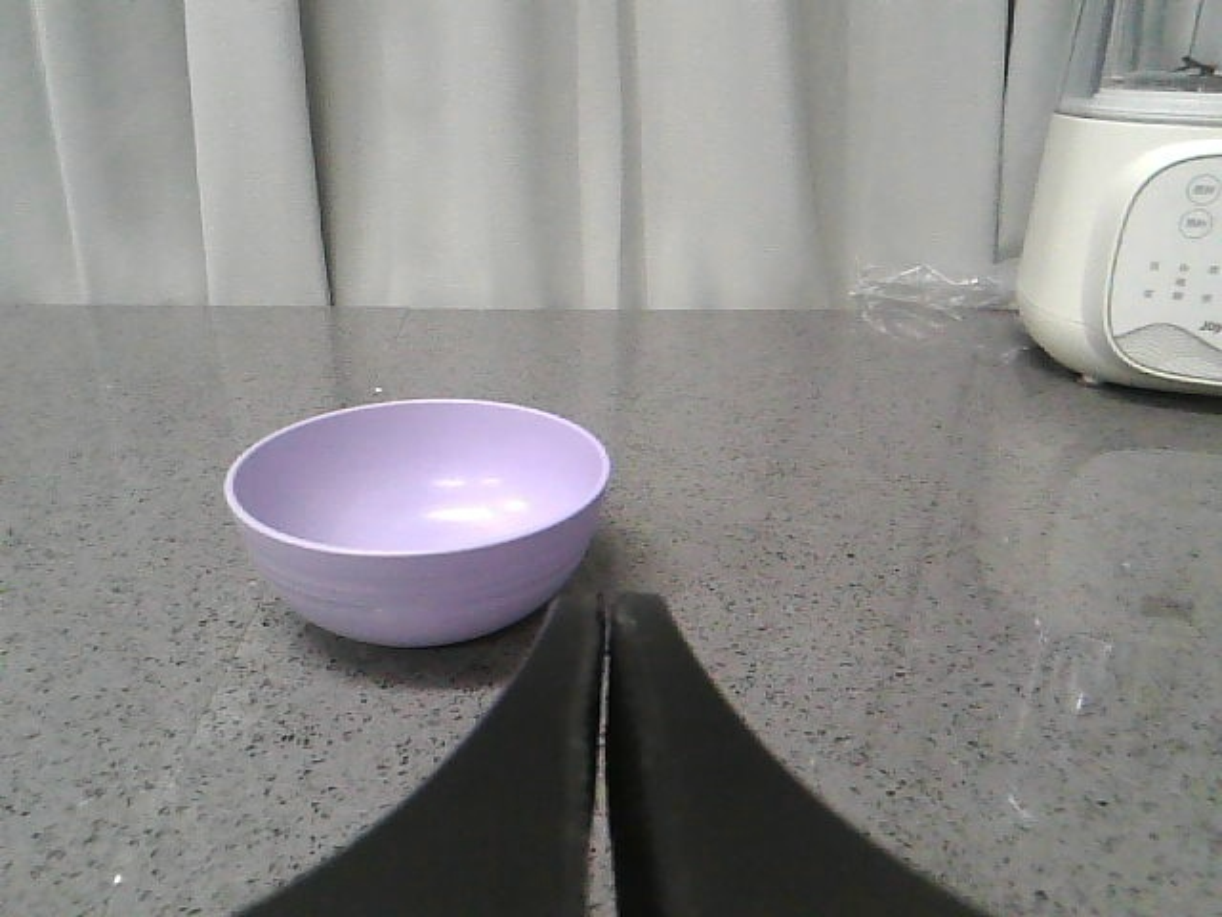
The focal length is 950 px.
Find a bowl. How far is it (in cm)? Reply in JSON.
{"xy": [417, 514], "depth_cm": 39.0}
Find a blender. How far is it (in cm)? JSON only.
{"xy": [1137, 213], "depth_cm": 55.0}
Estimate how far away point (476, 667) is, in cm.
32.6
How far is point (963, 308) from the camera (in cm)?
80.7
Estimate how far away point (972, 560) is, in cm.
40.7
